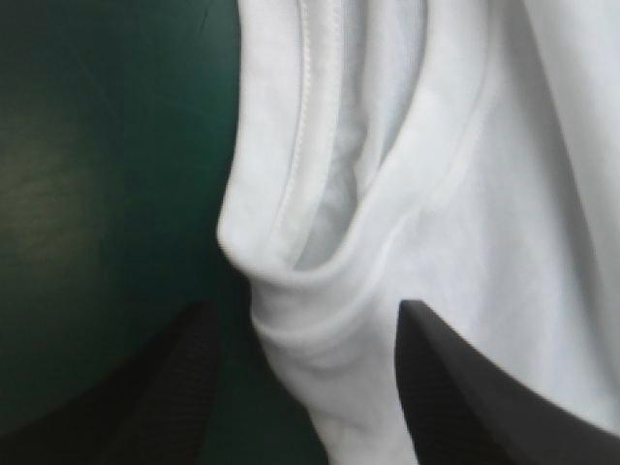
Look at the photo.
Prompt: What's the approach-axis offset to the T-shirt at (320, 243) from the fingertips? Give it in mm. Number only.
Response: 22

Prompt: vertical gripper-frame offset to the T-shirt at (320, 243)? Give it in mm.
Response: up 15

